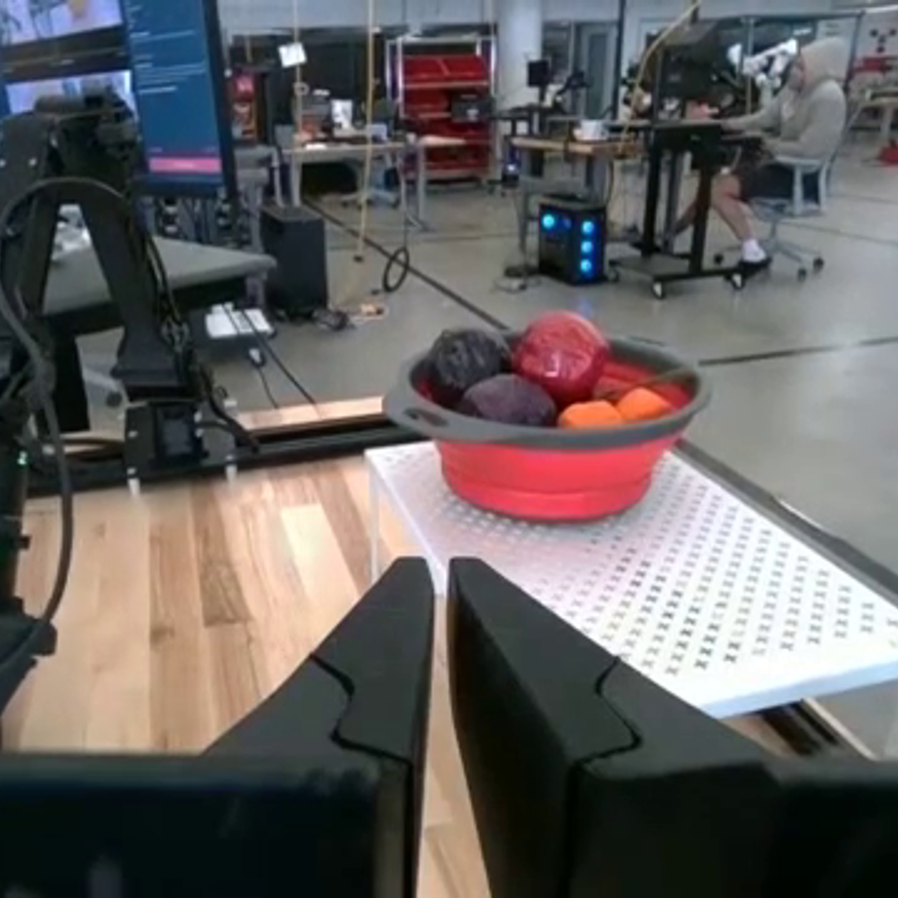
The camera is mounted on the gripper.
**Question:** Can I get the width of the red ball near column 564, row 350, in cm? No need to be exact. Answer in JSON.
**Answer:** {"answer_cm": 6}

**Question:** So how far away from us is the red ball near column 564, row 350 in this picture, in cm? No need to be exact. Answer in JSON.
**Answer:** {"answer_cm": 51}

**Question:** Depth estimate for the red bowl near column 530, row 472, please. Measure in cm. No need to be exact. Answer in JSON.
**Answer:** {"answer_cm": 48}

